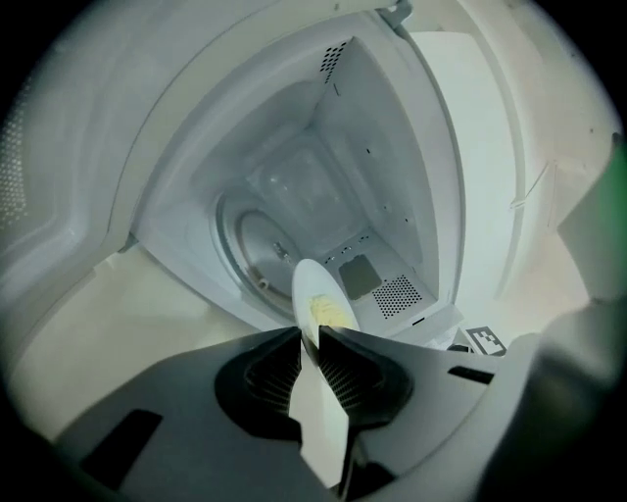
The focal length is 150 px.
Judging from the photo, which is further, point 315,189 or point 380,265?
point 315,189

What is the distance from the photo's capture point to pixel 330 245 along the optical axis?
0.408 meters

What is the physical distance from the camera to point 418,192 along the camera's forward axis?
9.9cm

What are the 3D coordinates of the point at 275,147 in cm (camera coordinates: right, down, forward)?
(-7.3, -21.1, 25.4)

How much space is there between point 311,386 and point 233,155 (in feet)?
1.206

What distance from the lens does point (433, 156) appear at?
0.232 feet

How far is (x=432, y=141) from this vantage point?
65mm

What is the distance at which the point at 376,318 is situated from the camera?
0.216 meters

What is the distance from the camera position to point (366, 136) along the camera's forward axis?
15.1 cm

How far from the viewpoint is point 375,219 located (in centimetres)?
31.8

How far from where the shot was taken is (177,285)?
116 millimetres

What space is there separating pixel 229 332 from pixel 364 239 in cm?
33.7

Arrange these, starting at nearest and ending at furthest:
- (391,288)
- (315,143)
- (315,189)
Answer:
(391,288), (315,143), (315,189)

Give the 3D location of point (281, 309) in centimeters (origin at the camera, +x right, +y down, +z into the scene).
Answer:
(-3.6, 6.5, 16.3)

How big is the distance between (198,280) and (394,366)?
15.4 centimetres

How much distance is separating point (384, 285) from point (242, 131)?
1.011 ft

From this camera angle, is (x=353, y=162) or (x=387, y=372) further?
(x=353, y=162)
